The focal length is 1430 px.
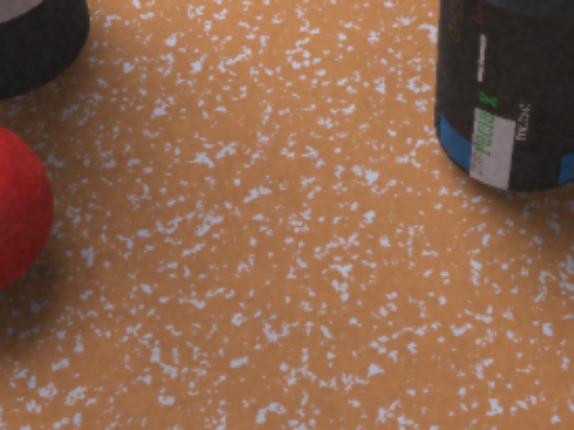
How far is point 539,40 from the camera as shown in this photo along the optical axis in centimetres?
44.9

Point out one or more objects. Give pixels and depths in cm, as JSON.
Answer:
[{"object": "jar", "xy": [537, 9], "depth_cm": 44.0}]

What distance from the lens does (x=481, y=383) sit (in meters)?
0.476

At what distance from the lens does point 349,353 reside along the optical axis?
1.593 feet

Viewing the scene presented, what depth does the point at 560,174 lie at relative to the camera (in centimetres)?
50.8

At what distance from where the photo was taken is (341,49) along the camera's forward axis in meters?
0.567

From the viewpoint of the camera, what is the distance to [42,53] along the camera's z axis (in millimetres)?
551
